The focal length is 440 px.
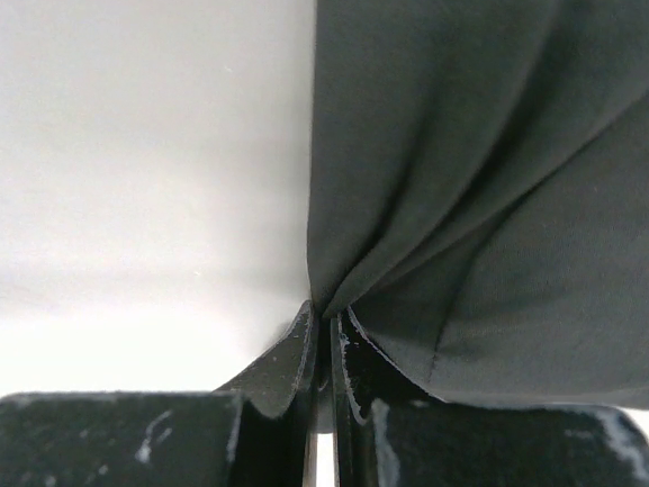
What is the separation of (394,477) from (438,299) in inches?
5.23

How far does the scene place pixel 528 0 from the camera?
9.0 centimetres

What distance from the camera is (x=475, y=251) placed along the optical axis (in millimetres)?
144

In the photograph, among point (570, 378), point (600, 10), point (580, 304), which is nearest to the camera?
point (600, 10)

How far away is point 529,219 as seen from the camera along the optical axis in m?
0.14

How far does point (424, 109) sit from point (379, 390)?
6.9 cm

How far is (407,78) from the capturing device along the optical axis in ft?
0.34

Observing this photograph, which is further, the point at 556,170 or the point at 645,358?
the point at 645,358

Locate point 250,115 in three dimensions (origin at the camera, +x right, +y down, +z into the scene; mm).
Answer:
(-18, -31, 108)

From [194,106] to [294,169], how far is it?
29 mm

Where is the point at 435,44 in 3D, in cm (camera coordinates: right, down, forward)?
(2.5, -4.4, 9.8)

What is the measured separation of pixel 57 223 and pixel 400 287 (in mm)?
111

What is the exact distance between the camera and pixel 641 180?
126 millimetres

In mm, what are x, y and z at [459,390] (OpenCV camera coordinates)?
(60, 65, 191)

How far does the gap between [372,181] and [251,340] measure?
8.6 cm

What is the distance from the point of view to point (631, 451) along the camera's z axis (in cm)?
3.1

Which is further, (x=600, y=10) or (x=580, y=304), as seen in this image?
(x=580, y=304)

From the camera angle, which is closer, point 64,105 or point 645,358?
point 64,105

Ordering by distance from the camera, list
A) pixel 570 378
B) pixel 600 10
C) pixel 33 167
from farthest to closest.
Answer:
pixel 570 378
pixel 33 167
pixel 600 10

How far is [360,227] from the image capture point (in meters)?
0.13

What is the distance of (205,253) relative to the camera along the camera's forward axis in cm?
14.0

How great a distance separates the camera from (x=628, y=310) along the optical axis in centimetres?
16.1
